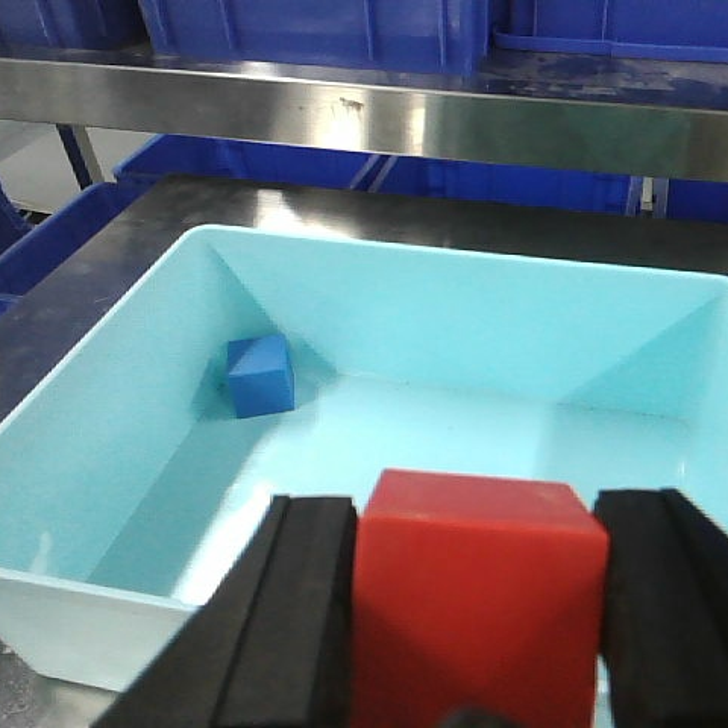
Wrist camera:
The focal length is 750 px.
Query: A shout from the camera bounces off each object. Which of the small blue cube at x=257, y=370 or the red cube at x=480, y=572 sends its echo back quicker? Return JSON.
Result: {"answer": "the red cube"}
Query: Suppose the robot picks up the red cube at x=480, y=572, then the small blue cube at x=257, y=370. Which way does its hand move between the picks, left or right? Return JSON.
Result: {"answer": "left"}
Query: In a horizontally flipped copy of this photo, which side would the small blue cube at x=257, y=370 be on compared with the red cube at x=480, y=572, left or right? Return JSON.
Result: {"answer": "right"}
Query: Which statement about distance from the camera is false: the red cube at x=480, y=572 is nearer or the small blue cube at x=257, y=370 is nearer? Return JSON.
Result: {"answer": "the small blue cube is nearer"}
